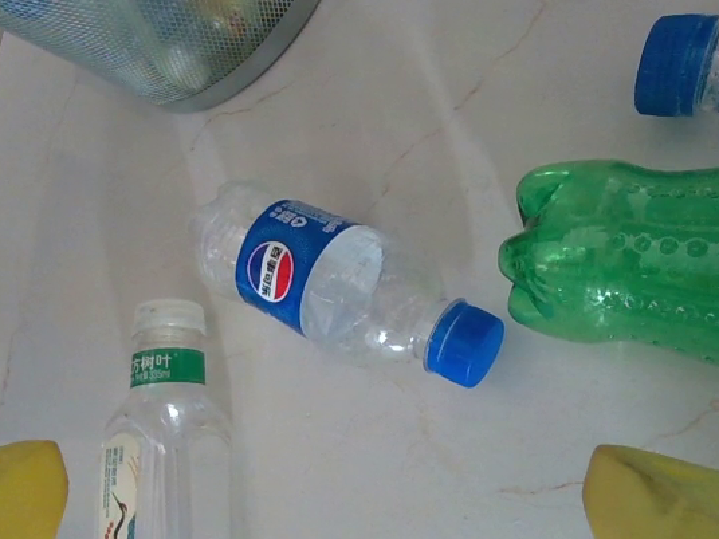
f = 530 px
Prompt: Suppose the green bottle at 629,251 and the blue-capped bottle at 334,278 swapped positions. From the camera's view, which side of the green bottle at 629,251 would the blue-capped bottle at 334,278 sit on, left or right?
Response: right

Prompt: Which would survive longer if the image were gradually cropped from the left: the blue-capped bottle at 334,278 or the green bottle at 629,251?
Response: the green bottle

